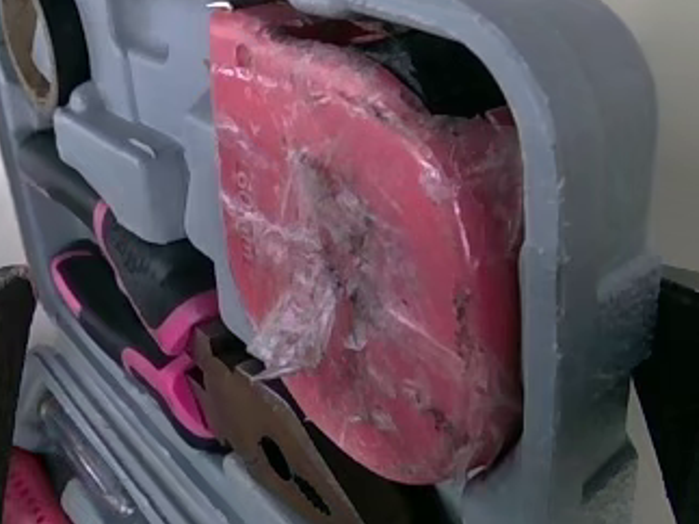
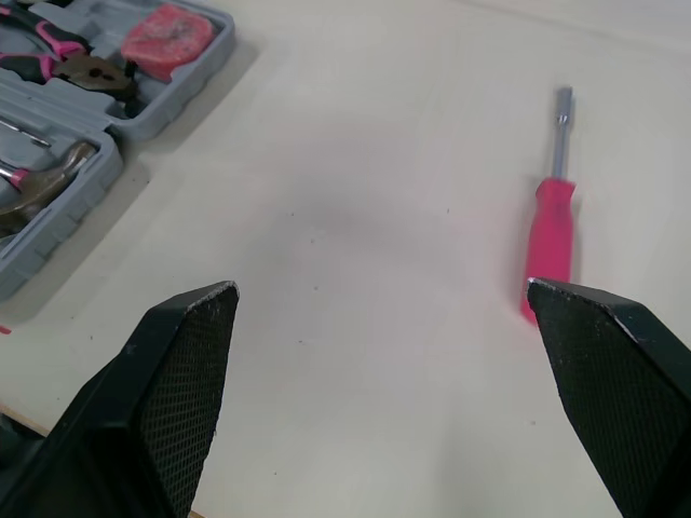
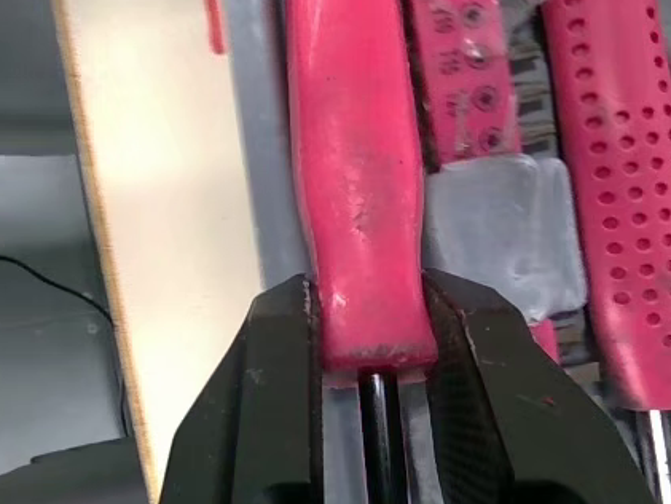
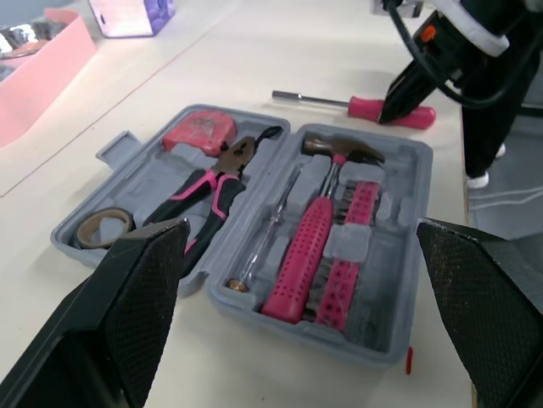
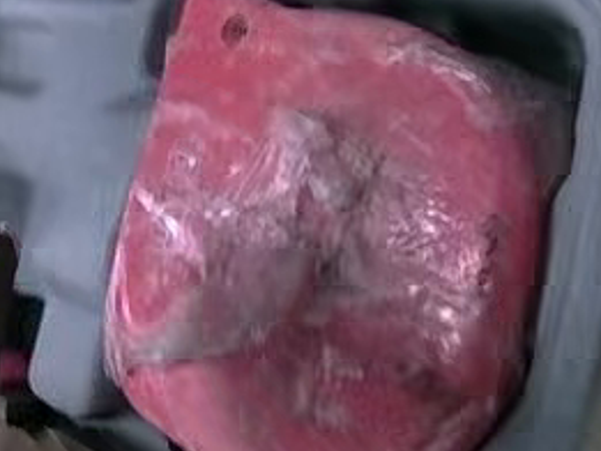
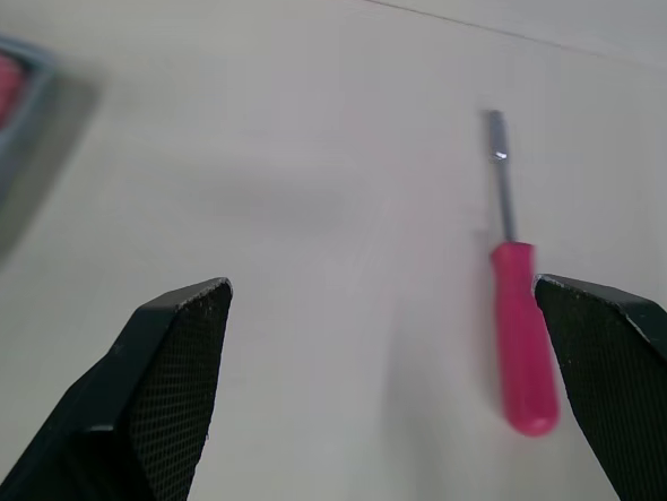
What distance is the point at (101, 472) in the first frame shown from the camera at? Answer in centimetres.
~22.6 cm
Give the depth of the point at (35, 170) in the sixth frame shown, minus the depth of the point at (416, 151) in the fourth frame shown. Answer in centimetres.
-8.7 cm
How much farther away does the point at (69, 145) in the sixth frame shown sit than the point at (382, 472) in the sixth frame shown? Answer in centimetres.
~4.1 cm
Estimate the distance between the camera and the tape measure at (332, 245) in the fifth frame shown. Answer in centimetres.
~9.9 cm
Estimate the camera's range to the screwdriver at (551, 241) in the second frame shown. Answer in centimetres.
~21.3 cm
